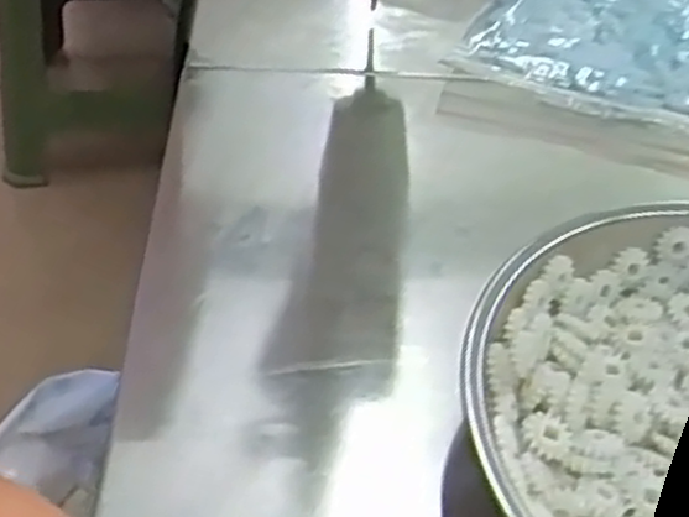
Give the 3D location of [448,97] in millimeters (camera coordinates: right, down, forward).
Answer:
(51, -79, 478)

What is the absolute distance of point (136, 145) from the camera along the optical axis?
4.467 feet

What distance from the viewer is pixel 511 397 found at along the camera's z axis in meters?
0.32

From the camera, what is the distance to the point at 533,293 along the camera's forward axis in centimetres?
33.7

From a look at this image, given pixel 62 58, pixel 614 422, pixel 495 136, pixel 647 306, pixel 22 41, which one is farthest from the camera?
pixel 62 58

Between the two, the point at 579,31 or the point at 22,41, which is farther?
the point at 22,41

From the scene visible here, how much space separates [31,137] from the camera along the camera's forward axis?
4.631 ft

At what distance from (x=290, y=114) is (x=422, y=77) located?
7.0 centimetres

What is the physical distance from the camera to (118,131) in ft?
4.45

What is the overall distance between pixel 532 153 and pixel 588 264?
0.387 feet

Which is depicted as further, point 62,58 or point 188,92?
point 62,58

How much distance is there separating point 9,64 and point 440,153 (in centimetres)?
110.5

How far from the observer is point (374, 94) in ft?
1.61

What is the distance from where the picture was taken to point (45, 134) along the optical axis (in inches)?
55.08

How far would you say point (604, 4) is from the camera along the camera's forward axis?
499 millimetres

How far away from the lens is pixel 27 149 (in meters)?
1.42

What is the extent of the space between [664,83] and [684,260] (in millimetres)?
137

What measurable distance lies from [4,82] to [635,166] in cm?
118.7

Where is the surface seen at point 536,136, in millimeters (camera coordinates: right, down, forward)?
(90, -57, 459)

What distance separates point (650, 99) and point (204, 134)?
0.727 ft

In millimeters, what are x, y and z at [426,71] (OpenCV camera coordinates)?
(40, -93, 483)

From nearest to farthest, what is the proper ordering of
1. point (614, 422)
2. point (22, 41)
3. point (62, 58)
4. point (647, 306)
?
point (614, 422) → point (647, 306) → point (22, 41) → point (62, 58)

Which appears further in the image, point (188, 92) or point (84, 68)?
point (84, 68)
